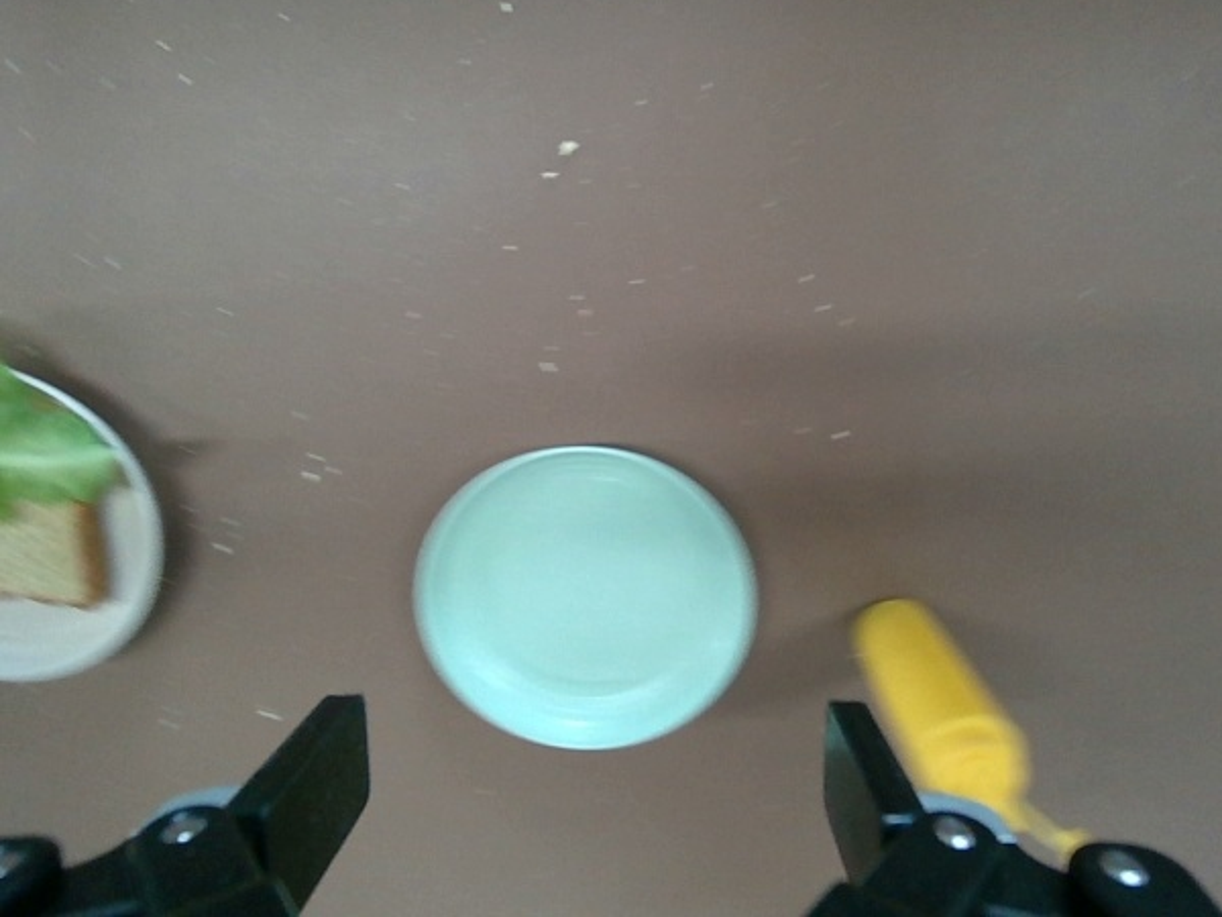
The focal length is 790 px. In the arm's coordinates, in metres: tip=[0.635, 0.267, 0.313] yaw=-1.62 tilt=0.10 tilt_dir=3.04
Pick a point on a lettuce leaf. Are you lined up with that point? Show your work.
Lettuce leaf: at (56, 459)
Going straight down, the gripper lands at: (636, 421)
Offset right in the picture ≈ -0.335 m
Offset up in the picture ≈ -0.013 m
Picture right, in the arm's axes = (cos(yaw), sin(yaw)) = (cos(-1.62), sin(-1.62)) = (-0.049, -0.999)
Picture up, in the arm's axes = (-sin(yaw), cos(yaw)) = (0.999, -0.049)
Move = offset right × picture right + offset up × picture up = -0.335 × (-0.049, -0.999) + (-0.013) × (0.999, -0.049) = (0.003, 0.335) m
Target = tip + move = (0.635, 0.267) + (0.003, 0.335) = (0.638, 0.602) m
Length of the move = √(0.003² + 0.335²) = 0.335 m
Lined up (within 0.02 m)? 0.335 ≥ 0.02, so no
